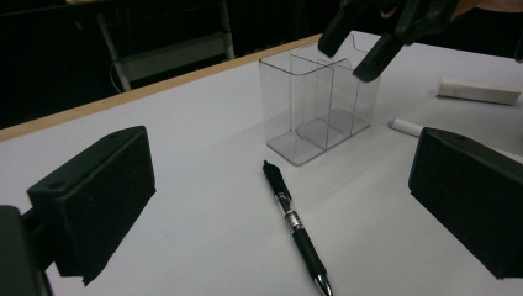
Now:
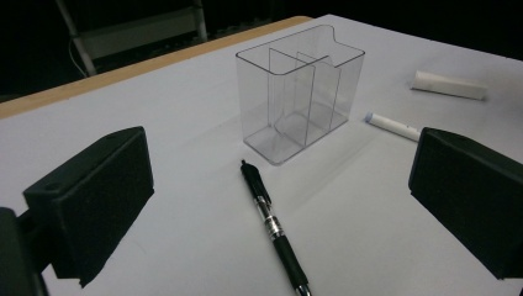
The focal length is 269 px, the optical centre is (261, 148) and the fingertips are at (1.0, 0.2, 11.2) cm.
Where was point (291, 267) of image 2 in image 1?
[309, 258]
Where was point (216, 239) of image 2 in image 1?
[237, 232]
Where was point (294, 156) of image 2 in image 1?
[315, 157]
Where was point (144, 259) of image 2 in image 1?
[169, 248]
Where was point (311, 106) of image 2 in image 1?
[331, 112]
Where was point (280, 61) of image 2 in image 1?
[301, 64]
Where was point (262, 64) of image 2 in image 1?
[283, 67]
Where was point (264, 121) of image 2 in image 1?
[286, 126]
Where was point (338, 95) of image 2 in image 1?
[358, 101]
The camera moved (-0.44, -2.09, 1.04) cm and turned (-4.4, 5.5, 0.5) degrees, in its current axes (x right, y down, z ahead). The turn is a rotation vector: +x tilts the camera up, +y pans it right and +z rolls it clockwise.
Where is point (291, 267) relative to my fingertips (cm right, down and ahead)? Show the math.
Match in image 1: (309, 258)
Lens distortion: small
Corrected for the turn = (309, 258) rotated by (4.4, -5.5, -0.5) degrees = (283, 233)
Shift in y = 233 − 267 = -34 px
Pixels from centre = 233 − 148 = 85 px
Depth = (focal length × move down − pixels from centre × move ahead) / shift = (269 × (-2.09) − 85 × 1.04) / (-34) = (-562.21 − 88.4) / (-34) = -650.61 / (-34) = 19.1 cm
Right of the camera = (x − centre x) × depth / focal length = (291 − 261) × 19.1 / 269 = 2.1 cm
Down from the camera = (y − centre y) × depth / focal length = (267 − 148) × 19.1 / 269 = 8.4 cm
From the fingertips = (right, down, depth) − fingertips = (2.1, 8.4, 19.1) − (1.0, 0.2, 11.2) = (1.1, 8.2, 7.9) cm
Between the fingers? no
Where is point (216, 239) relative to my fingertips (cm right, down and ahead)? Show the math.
Match in image 1: (237, 232)
Lens distortion: small
Corrected for the turn = (237, 232) rotated by (4.4, -5.5, -0.5) degrees = (212, 211)
Shift in y = 211 − 239 = -28 px
Pixels from centre = 211 − 148 = 63 px
Depth = (focal length × move down − pixels from centre × move ahead) / shift = (269 × (-2.09) − 63 × 1.04) / (-28) = (-562.21 − 65.52) / (-28) = -627.73 / (-28) = 22.4 cm
Right of the camera = (x − centre x) × depth / focal length = (216 − 261) × 22.4 / 269 = -3.7 cm
Down from the camera = (y − centre y) × depth / focal length = (239 − 148) × 22.4 / 269 = 7.6 cm
From the fingertips = (right, down, depth) − fingertips = (-3.7, 7.6, 22.4) − (1.0, 0.2, 11.2) = (-4.7, 7.4, 11.2) cm
Between the fingers? no
